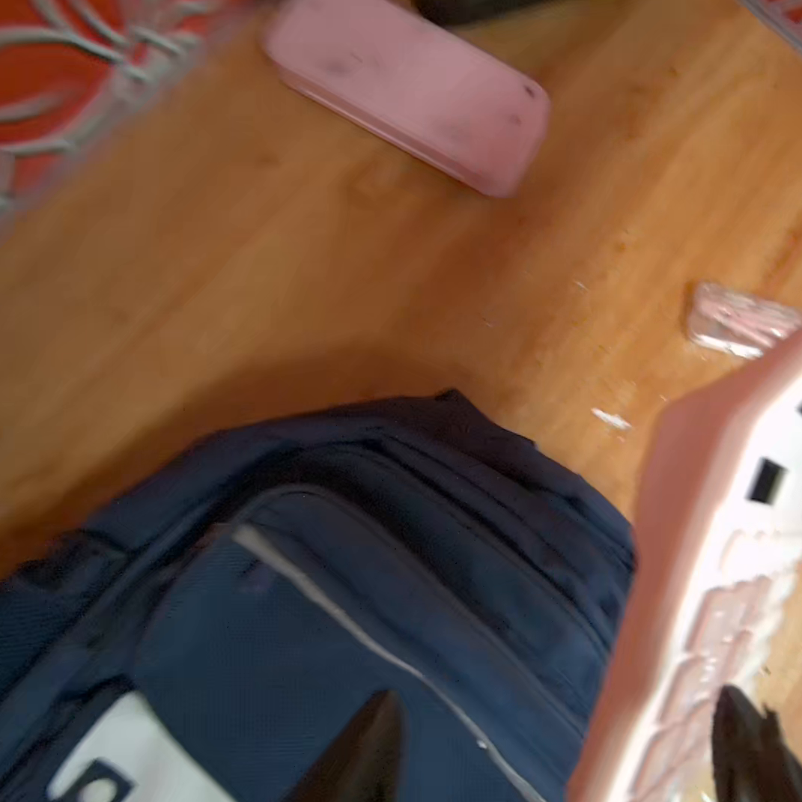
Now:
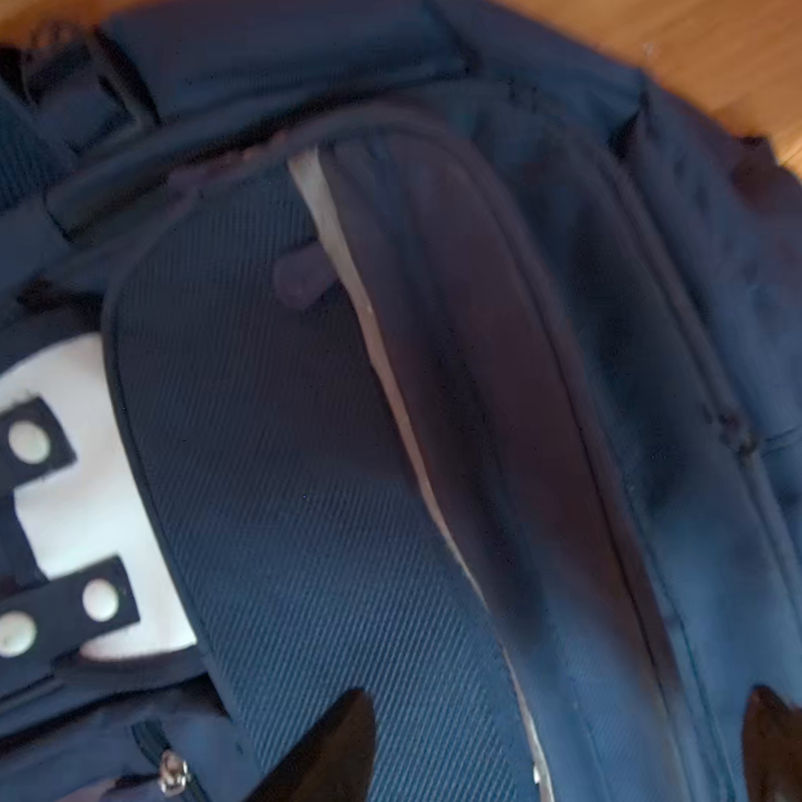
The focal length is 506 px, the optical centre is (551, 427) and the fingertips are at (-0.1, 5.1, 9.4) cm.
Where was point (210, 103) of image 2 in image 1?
[163, 529]
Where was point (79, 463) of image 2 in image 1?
[138, 785]
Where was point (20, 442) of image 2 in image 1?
[89, 799]
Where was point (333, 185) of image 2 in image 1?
[263, 533]
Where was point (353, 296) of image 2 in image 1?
[294, 573]
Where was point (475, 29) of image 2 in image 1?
[294, 433]
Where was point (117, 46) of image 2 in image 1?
[94, 530]
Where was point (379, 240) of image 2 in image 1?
[296, 543]
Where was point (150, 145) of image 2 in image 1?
[134, 567]
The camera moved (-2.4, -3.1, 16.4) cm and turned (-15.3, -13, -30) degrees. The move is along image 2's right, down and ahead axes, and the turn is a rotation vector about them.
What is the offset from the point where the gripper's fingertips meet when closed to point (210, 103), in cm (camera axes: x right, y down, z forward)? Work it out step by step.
In image 1: (163, 529)
Lens distortion: small
Without the rotation = (163, 529) rotated by (15.3, 13, 30) degrees = (342, 235)
Parallax in x = 342 − 210 = 132 px
Pixels from centre = 342 − 551 = -209 px
Depth = (focal length × move right − pixels from centre × move ahead) ÷ parallax = (506 × (-2.4) − (-209) × 16.4) ÷ 132 = (-1214.4 − (-3427.6)) ÷ 132 = 2213.2 ÷ 132 = 16.8 cm
Right of the camera ≈ -11.4 cm
Down from the camera ≈ -10.1 cm
From the fingertips = (right, down, depth) − fingertips = (-11.4, -10.1, 16.8) − (-0.1, 5.1, 9.4) = (-11.3, -15.2, 7.4) cm
Between the fingers? no
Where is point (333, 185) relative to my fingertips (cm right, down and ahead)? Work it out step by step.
In image 1: (263, 533)
Lens distortion: small, but non-square pixels can throw off triangulation
Depth by eye ≈ 12.8 cm
Right of the camera ≈ -5.6 cm
Down from the camera ≈ -5.8 cm
From the fingertips = (right, down, depth) − fingertips = (-5.6, -5.8, 12.8) − (-0.1, 5.1, 9.4) = (-5.5, -10.9, 3.4) cm
Between the fingers? no
